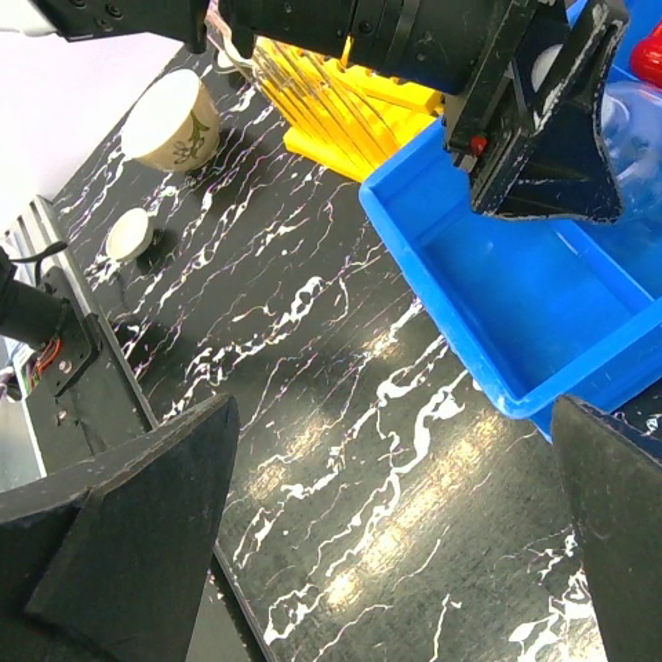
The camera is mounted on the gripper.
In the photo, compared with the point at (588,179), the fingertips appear lower.
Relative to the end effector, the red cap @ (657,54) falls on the right.
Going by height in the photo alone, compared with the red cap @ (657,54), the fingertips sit lower.
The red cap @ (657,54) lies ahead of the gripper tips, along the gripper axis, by 0.27 metres.
